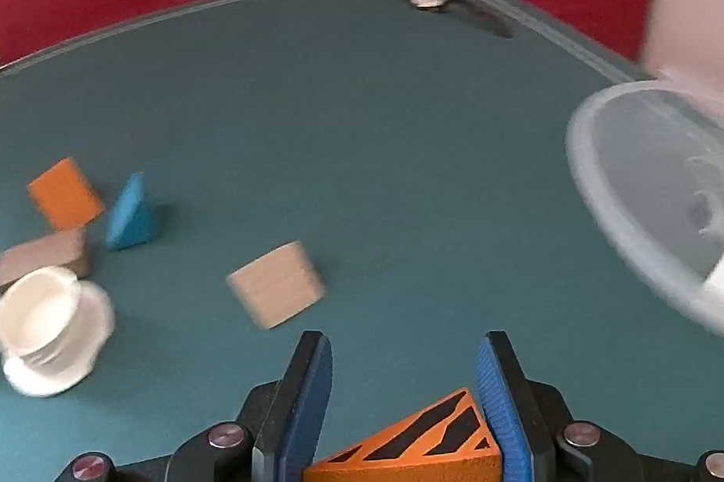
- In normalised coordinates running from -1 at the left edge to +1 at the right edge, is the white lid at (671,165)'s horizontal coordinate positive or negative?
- Positive
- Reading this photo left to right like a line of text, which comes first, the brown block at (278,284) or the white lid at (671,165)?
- The brown block
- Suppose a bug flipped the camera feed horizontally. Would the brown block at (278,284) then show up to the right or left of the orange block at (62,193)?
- Left
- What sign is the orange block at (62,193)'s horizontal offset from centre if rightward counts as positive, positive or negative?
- Negative
